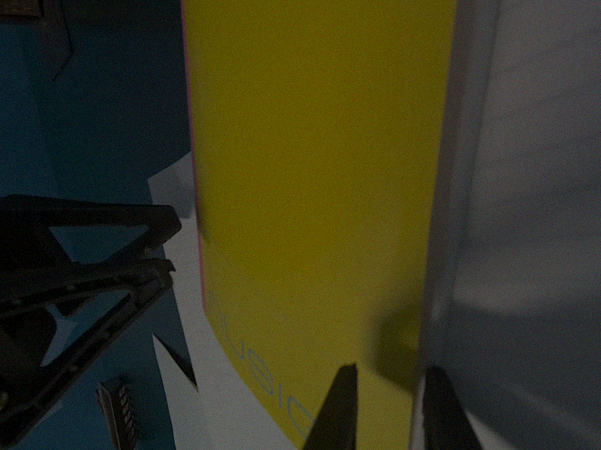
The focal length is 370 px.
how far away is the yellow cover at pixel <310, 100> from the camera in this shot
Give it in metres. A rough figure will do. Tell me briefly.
Estimated at 0.10m.
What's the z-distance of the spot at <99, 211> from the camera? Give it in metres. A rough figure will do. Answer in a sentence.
The spot at <99, 211> sits about 0.20m away.
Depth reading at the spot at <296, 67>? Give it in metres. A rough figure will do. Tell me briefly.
Close to 0.10m.
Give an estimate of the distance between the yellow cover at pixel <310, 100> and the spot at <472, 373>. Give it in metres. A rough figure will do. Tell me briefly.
0.08m
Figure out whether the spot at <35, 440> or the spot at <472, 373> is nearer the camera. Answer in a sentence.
The spot at <472, 373> is closest.
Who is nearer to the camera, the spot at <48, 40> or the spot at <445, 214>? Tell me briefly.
Going with the spot at <445, 214>.
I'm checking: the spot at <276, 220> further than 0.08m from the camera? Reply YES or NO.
YES.
